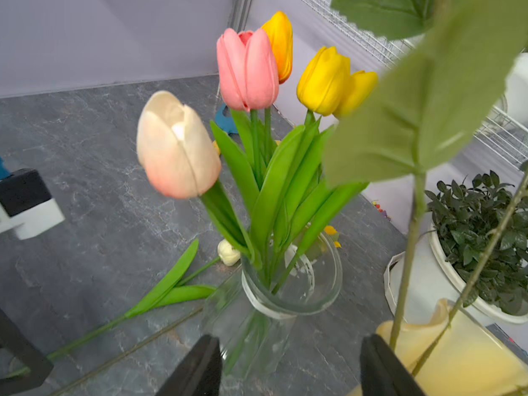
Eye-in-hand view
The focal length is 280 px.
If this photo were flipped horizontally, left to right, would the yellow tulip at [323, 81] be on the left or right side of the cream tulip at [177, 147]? left
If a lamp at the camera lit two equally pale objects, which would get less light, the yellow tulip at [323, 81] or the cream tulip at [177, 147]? the yellow tulip
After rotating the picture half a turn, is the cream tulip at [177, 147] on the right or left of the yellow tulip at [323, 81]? right
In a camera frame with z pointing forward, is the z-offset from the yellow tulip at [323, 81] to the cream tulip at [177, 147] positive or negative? negative
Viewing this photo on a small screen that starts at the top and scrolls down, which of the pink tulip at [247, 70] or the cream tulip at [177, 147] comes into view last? the cream tulip
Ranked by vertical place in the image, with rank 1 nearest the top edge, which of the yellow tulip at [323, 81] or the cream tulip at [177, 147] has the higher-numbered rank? the cream tulip
